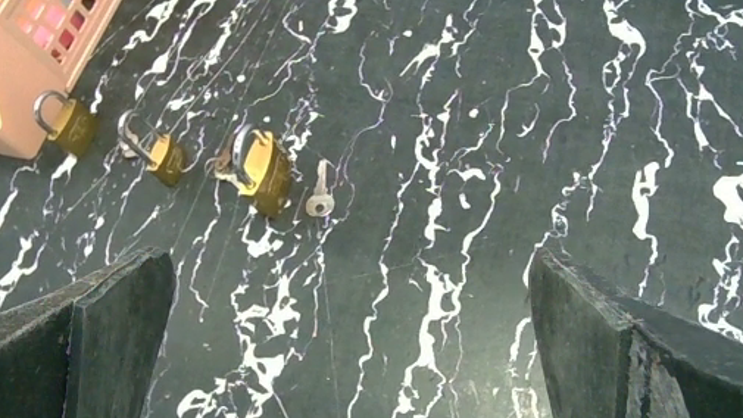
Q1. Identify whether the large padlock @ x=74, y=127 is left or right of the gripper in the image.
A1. Left.

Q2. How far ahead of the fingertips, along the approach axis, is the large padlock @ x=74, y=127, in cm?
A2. Around 27.3 cm.

